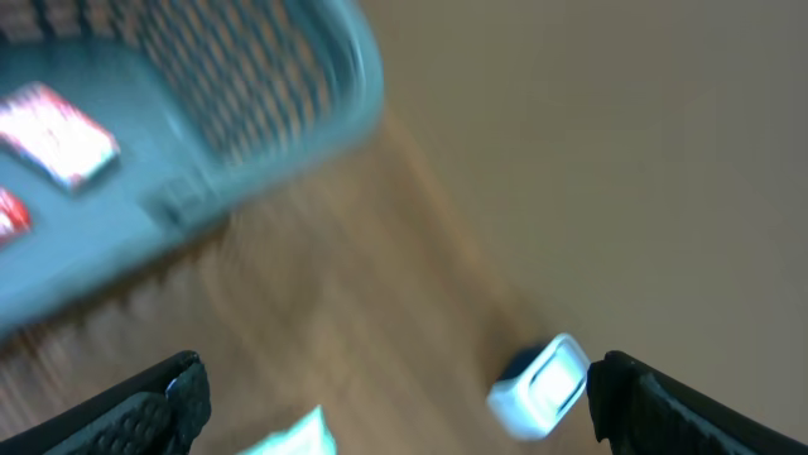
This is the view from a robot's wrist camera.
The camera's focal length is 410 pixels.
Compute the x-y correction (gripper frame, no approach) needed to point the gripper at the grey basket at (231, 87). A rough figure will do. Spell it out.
Left by sixteen centimetres and up by two centimetres.
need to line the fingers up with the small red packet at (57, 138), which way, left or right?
Left.
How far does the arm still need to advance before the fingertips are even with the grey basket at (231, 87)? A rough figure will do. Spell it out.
Thirty-two centimetres.
